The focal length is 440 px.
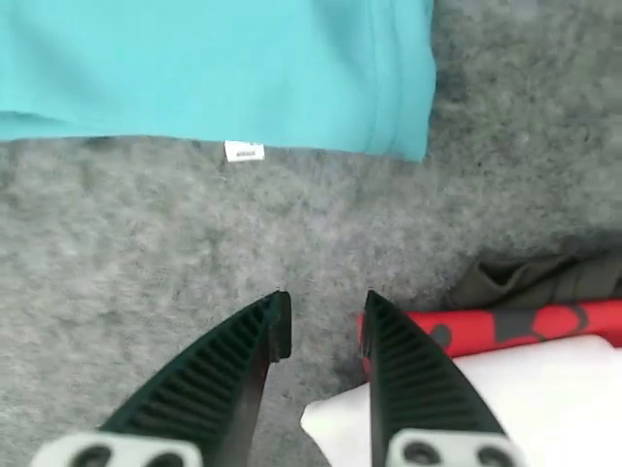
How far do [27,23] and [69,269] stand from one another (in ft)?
0.318

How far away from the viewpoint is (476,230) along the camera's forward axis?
0.180 m

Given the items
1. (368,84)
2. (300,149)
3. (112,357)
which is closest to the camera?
(368,84)

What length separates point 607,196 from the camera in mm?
175

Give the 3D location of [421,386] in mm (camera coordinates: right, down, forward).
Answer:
(21, 32, 93)

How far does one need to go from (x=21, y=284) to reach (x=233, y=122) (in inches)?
5.02

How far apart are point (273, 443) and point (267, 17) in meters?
0.197

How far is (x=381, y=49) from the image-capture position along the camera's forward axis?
127mm

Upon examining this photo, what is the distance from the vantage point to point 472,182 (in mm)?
172

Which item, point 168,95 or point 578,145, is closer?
point 168,95

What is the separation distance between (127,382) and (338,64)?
17.6 cm

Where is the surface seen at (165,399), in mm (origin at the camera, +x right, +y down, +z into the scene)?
(-30, 33, 87)

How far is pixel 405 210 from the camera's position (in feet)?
0.580

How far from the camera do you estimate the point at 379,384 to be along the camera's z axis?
3.72 inches

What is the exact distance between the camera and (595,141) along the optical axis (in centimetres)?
16.7

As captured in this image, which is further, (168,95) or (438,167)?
(438,167)

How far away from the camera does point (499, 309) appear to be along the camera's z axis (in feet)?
0.565

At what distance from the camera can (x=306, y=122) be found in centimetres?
13.2

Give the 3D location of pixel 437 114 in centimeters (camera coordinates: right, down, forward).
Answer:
(4.4, -4.4, 16.2)

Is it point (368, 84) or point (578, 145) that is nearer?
point (368, 84)

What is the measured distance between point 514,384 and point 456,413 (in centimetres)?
9.4

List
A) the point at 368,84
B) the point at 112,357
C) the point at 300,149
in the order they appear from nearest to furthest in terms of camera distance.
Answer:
the point at 368,84
the point at 300,149
the point at 112,357

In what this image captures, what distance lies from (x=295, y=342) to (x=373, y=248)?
58 mm
